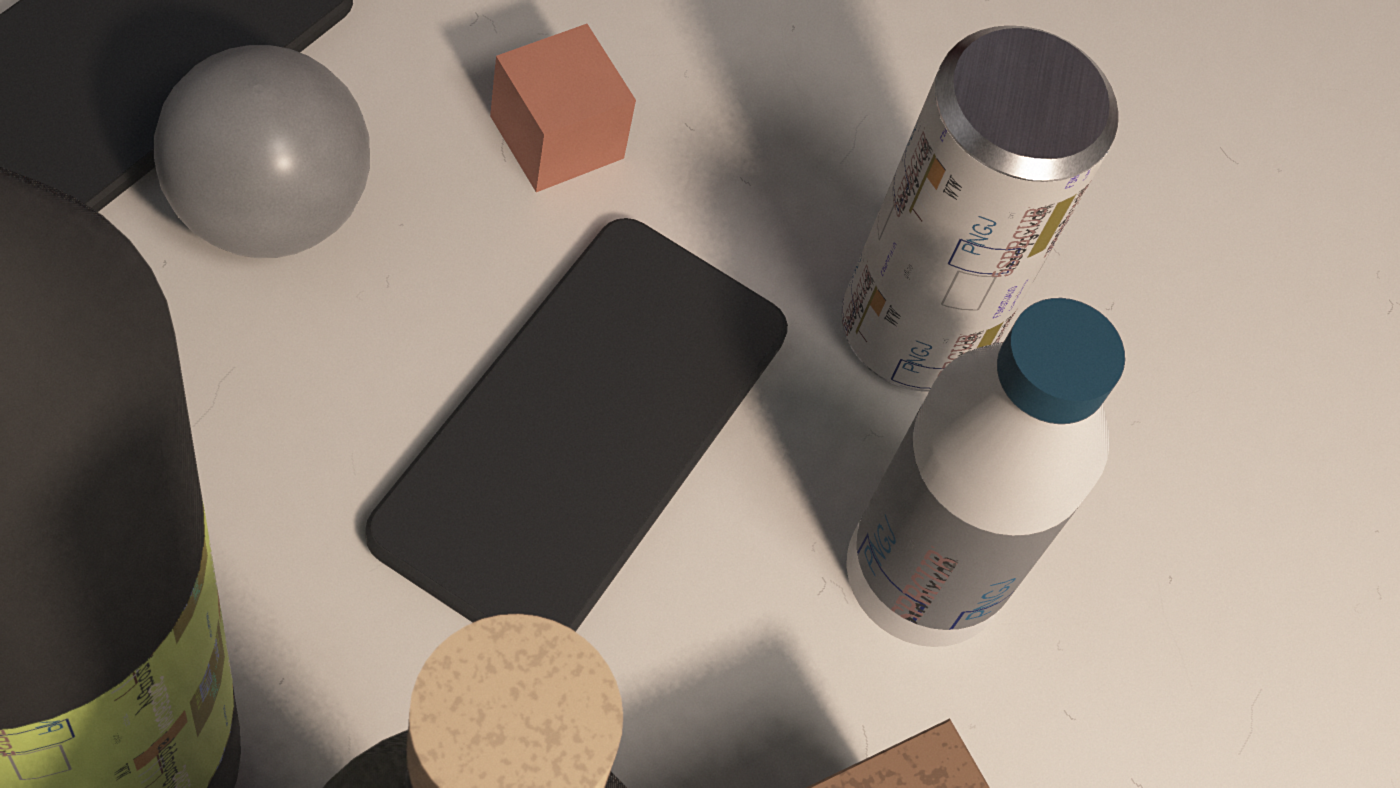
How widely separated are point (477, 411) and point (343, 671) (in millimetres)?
92

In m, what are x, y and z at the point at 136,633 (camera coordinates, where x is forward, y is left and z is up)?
(0.412, 0.116, -0.049)

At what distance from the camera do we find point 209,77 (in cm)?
60.8

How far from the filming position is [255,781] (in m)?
0.57

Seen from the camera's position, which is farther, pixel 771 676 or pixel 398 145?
pixel 398 145

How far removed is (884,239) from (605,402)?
102mm

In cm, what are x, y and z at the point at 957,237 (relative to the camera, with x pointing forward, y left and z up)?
(58.4, -7.5, 4.6)

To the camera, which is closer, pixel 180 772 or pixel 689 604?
pixel 180 772

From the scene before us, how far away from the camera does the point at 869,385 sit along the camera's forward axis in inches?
26.19

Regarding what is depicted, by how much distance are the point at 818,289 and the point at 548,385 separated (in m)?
0.10

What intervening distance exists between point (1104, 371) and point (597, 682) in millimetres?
255

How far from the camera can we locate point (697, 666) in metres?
0.61

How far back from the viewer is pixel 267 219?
0.61m

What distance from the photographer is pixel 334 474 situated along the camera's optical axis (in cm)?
62.2

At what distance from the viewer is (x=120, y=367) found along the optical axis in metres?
0.36

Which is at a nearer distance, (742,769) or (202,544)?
(202,544)

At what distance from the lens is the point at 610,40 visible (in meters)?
0.71
